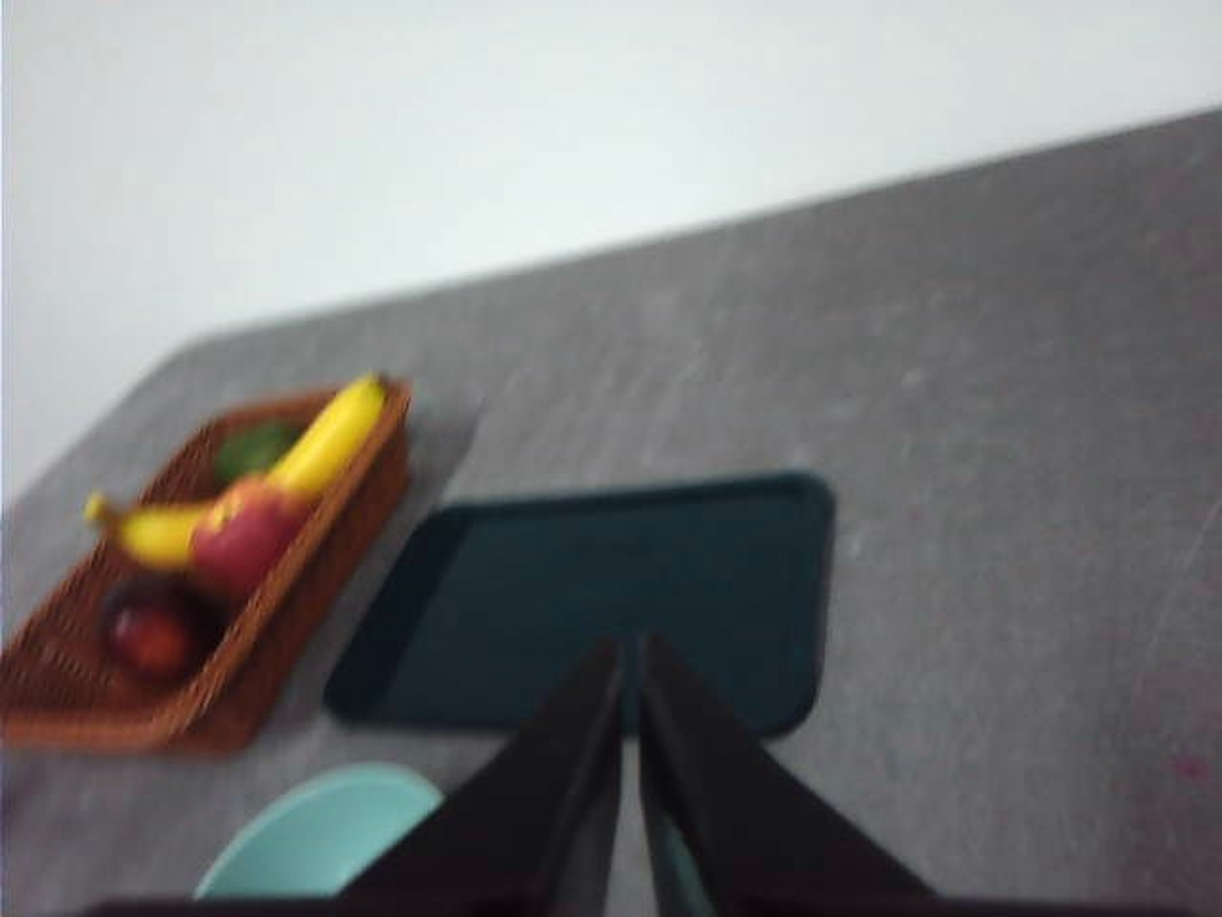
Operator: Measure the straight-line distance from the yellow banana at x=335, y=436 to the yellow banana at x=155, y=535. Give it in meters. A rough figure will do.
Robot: 0.12 m
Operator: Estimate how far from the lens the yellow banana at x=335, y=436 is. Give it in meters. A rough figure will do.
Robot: 0.57 m
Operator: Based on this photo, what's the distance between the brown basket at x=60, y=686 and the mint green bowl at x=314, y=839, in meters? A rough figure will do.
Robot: 0.27 m
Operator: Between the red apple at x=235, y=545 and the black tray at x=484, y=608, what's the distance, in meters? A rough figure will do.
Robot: 0.15 m
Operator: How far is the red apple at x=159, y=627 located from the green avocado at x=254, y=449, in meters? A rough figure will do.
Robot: 0.15 m
